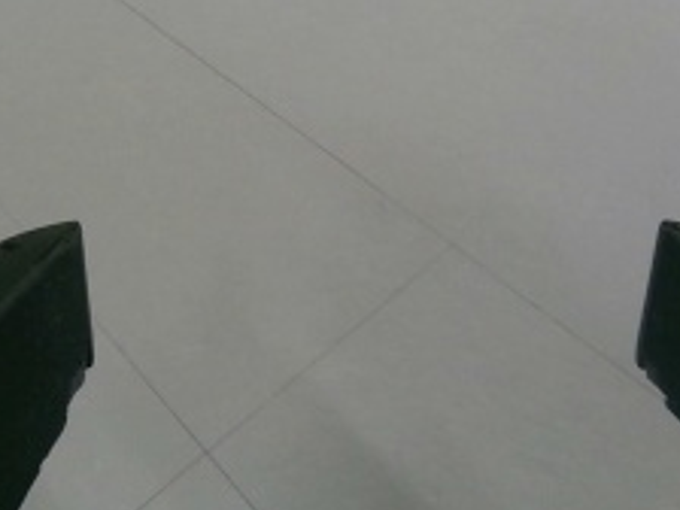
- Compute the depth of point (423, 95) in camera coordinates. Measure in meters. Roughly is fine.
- Approximately 0.24 metres.
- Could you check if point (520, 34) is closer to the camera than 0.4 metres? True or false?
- True
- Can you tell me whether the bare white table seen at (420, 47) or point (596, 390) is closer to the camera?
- Point (596, 390) is nearer.
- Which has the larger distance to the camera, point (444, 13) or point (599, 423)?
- Point (444, 13), it's more distant.
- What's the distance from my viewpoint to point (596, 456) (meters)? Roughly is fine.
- Depth: 0.17 metres.
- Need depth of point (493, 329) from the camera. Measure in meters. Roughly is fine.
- Looks like 0.19 metres.
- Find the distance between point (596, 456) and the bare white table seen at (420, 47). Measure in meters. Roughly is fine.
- Estimated: 0.16 metres.
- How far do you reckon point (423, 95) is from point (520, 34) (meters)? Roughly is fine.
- That's roughly 0.06 metres.
